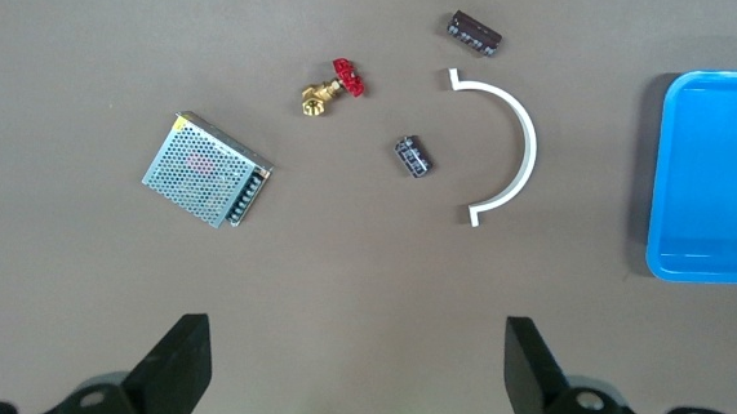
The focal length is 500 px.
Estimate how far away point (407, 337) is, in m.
0.676
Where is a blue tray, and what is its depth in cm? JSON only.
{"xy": [724, 207], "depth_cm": 63.8}
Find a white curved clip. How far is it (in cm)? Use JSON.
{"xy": [529, 156], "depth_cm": 61.2}
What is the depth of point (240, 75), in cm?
61.9
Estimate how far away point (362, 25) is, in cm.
60.7
